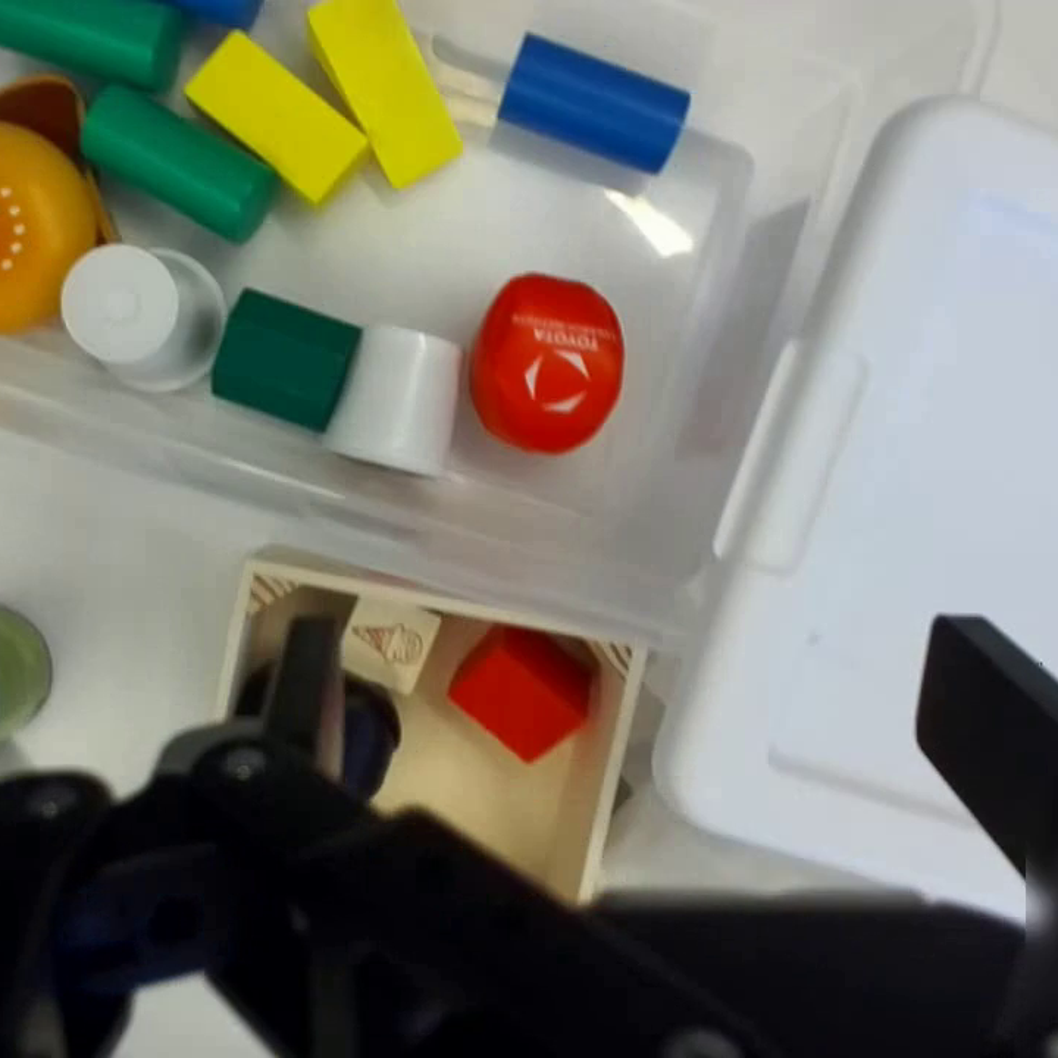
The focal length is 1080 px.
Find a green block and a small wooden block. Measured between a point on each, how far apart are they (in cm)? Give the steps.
Green block: at (288, 347), depth ≈ 35.4 cm
Small wooden block: at (393, 629), depth ≈ 37.4 cm
Gap in the image plane ≈ 10.0 cm
Depth gap = 37.4 - 35.4 = 2.0 cm
Straight-line distance = √(gap in the image plane² + depth gap²) = √(10.0² + 2.0²) = 10.2 cm
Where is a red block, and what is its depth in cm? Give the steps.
Location: (523, 681)
Opposite edges: (476, 646), (575, 731)
Apparent size = √((575 - 476)² + (731 - 646)²) = 130 px
Physical size ≈ 4.6 cm
Distance = focal length × physical size / apparent size = 1080 × 4.6 / 130 = 38.2 cm
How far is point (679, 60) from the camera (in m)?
0.382
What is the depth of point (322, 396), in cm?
35.9
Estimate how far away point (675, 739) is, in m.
0.277
